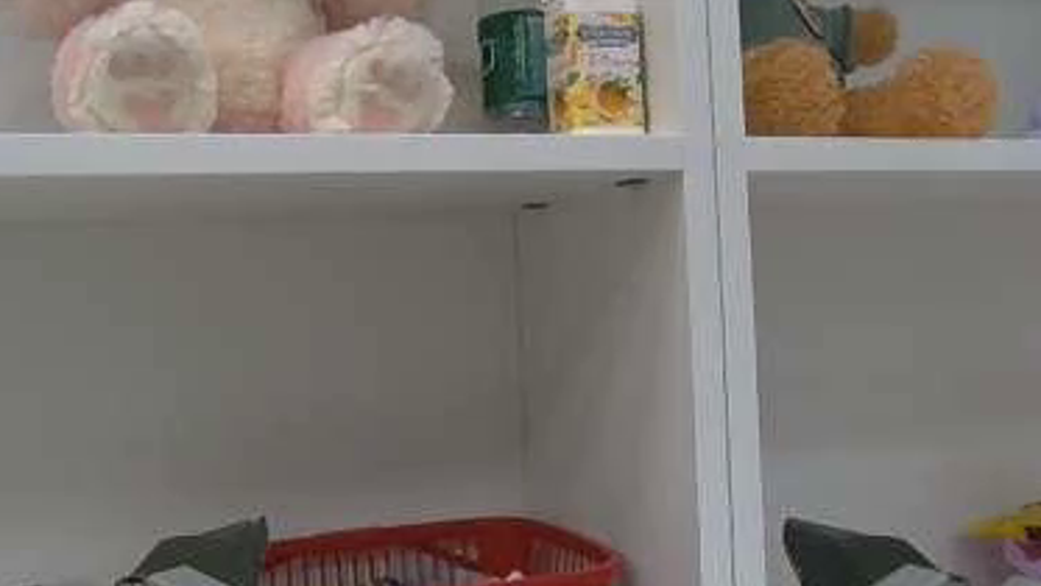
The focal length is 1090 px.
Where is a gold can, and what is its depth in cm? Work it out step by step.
Location: (595, 29)
Opposite edges: (551, 64), (643, 64)
Span in pixels = 643 − 551 = 92 px
Actual span ≈ 4.9 cm
Depth = focal length × actual span ÷ span in pixels = 1090 × 4.9 ÷ 92 = 58.1 cm
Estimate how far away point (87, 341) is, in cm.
68.6
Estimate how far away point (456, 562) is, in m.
0.750
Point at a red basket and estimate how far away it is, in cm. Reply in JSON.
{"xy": [478, 553], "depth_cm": 75.2}
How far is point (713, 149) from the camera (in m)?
0.561
